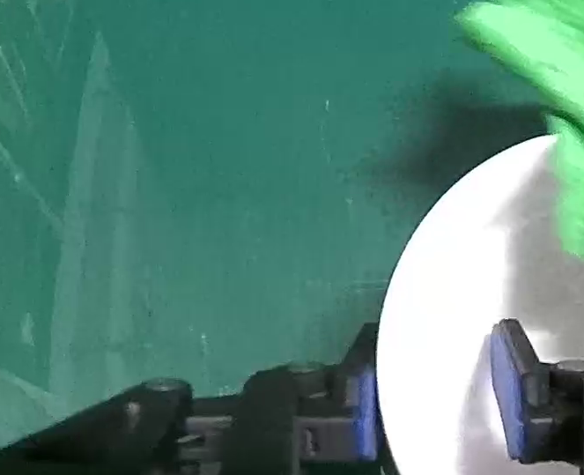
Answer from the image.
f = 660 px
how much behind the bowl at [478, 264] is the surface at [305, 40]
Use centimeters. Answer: about 9.3 centimeters
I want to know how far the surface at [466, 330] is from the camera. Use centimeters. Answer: about 14.7 centimeters
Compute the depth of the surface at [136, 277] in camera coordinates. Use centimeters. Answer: about 20.4 centimeters
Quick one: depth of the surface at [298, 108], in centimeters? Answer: about 22.7 centimeters
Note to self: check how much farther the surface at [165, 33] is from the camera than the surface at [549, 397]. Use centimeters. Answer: about 14.7 centimeters
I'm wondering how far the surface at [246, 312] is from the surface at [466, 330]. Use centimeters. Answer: about 7.2 centimeters
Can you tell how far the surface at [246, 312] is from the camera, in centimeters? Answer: about 19.6 centimeters
